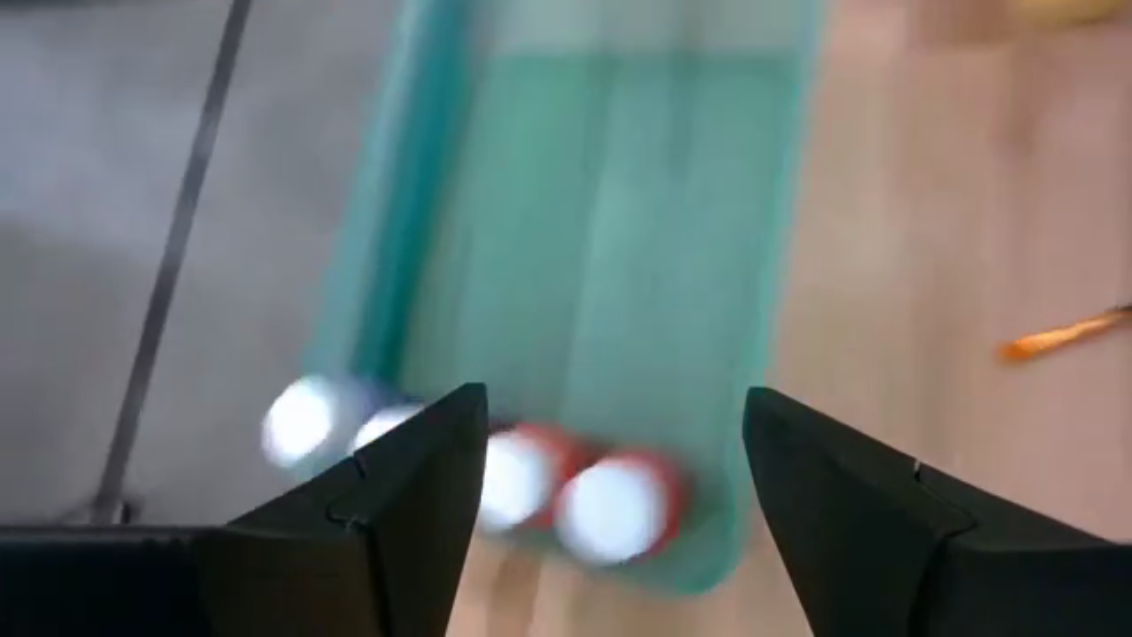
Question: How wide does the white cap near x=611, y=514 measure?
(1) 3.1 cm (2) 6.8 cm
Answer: (1)

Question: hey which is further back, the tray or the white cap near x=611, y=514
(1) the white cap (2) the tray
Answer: (2)

